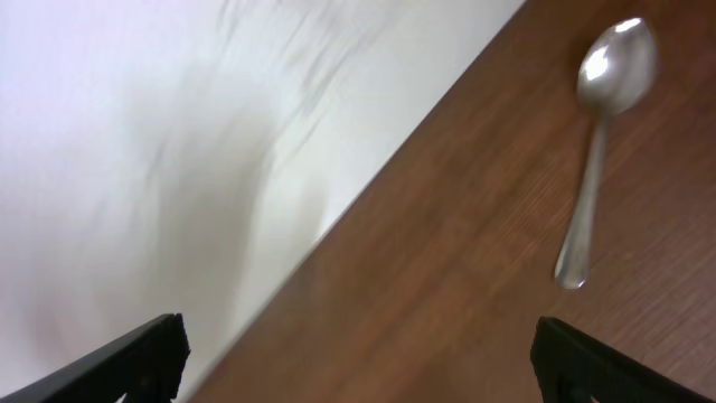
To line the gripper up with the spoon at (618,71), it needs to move 19.5 cm to the right.
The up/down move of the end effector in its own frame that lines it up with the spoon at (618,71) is 4.7 cm up.
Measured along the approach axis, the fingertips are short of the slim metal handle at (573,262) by 15.1 cm.
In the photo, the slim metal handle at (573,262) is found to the right of the gripper.
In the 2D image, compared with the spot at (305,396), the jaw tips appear higher.
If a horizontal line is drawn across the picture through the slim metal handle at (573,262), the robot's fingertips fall below it.
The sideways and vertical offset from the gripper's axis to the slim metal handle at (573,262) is 16.0 cm to the right and 8.0 cm down.
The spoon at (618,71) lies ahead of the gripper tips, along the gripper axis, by 21.4 cm.
